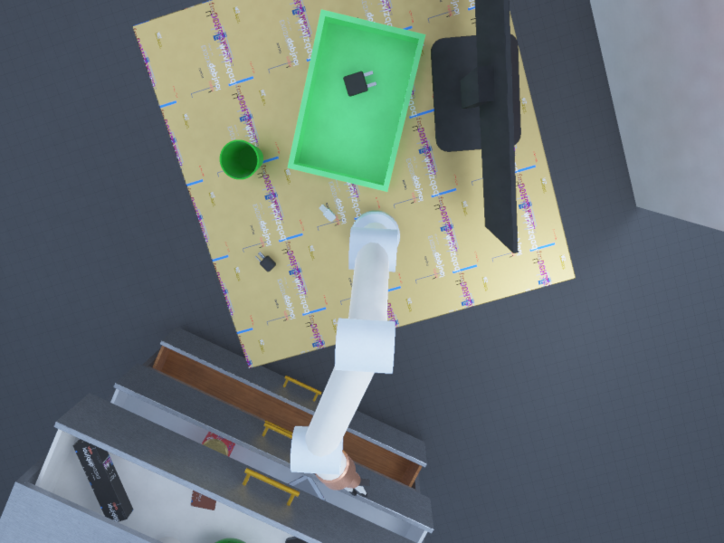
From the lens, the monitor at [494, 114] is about 1.13 metres away.
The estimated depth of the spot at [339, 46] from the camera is 1.37 metres.
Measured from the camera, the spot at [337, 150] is 1.41 metres away.
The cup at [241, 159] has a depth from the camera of 1.42 metres.
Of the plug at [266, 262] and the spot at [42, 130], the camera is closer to the plug at [266, 262].
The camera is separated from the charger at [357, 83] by 1.37 metres.
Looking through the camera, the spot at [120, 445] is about 1.34 metres away.
